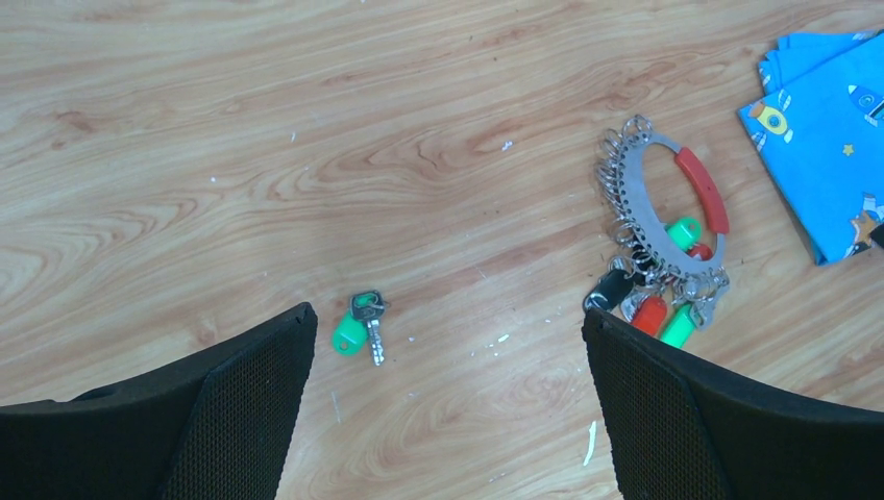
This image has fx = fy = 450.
<question>What's the approach-axis offset to the red-capped key @ 652,311 from the fingertips?</question>
<answer>4.6 inches</answer>
<question>How should I move, left or right, to get my gripper in line with the red-capped key @ 652,311?</question>
<answer>right</answer>
